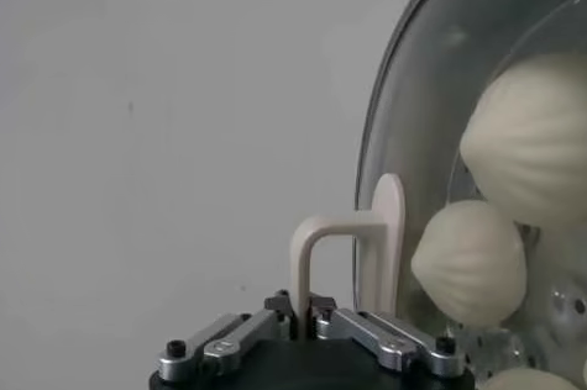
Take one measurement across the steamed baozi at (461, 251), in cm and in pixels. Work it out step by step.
True size: about 7.0 cm
Endpoints: (430, 220), (517, 307)
Size in the image = sqrt((517 - 430)^2 + (307 - 220)^2) = 123 px
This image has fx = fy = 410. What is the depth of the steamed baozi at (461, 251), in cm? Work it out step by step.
Distance = focal length * true size / size in the image = 410 * 7.0 / 123 = 23.3 cm
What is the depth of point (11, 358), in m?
0.525
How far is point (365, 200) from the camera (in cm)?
30.5
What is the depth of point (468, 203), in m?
0.255
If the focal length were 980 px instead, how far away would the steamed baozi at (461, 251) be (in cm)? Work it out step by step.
Distance = focal length * true size / size in the image = 980 * 7.0 / 123 = 55.8 cm
